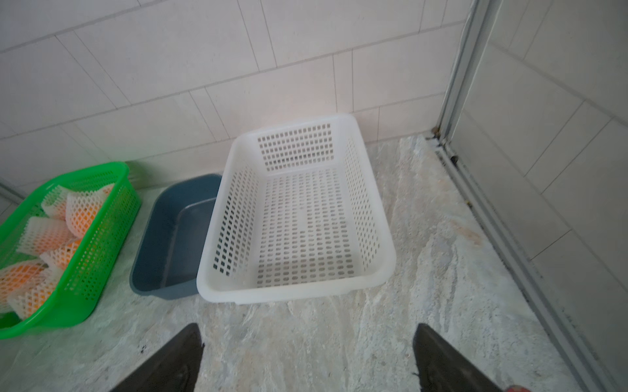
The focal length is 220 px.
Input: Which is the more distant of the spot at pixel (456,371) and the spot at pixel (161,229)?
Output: spot at pixel (161,229)
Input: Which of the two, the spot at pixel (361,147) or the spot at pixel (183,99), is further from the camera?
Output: spot at pixel (183,99)
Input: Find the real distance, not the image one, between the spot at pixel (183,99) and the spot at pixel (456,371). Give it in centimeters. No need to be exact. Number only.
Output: 57
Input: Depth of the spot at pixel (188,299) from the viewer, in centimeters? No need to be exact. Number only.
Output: 41
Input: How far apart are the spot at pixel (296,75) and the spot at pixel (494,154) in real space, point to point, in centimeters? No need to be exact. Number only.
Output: 41
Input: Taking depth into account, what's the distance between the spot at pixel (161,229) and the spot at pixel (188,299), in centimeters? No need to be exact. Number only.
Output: 16
